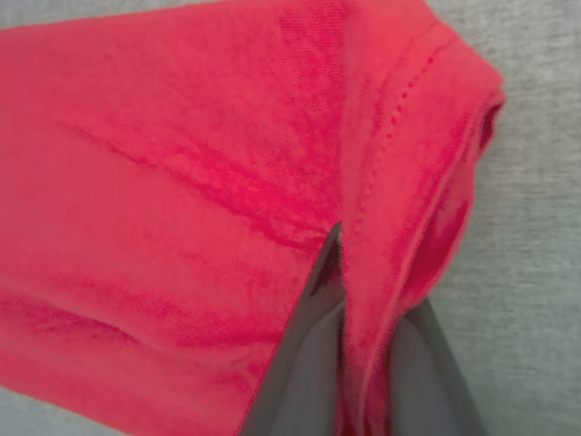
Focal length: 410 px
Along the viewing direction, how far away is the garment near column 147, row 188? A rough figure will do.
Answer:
The garment near column 147, row 188 sits about 14 centimeters away.
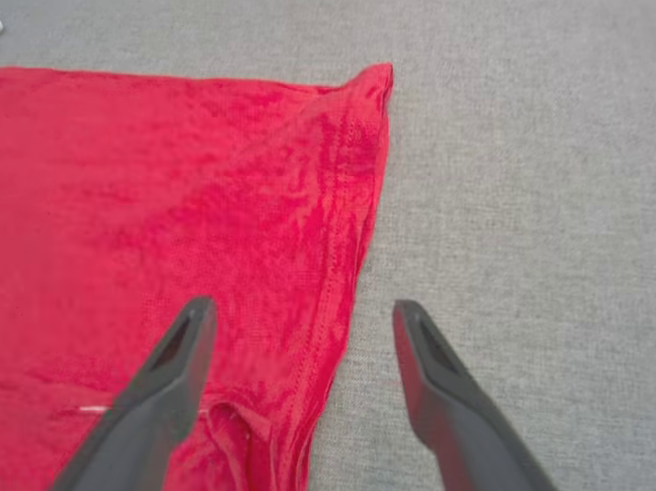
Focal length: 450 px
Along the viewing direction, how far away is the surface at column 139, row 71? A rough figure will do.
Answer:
The surface at column 139, row 71 sits about 27 centimeters away.
